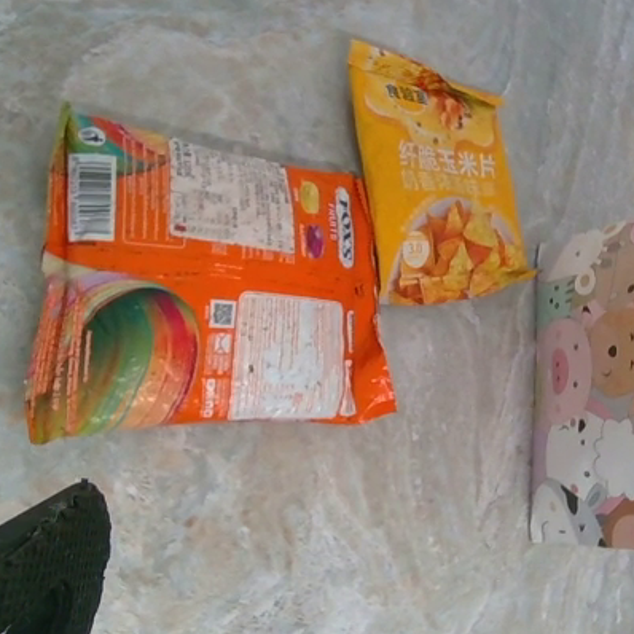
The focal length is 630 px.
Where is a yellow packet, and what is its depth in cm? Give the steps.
Pixel: (432, 179)
Edges: (422, 63), (459, 299)
Span in the image = √((459 - 422)² + (299 - 63)²) = 239 px
True span ≈ 14.5 cm
Depth = focal length · true span / span in the image = 630 · 14.5 / 239 = 38.2 cm
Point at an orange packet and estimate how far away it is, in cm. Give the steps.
Pixel: (209, 297)
Edges: (194, 144), (211, 420)
Span in the image = √((211 - 194)² + (420 - 144)²) = 277 px
True span ≈ 12.2 cm
Depth = focal length · true span / span in the image = 630 · 12.2 / 277 = 27.7 cm
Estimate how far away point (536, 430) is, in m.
0.419
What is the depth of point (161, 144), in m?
0.270
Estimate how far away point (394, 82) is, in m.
0.366
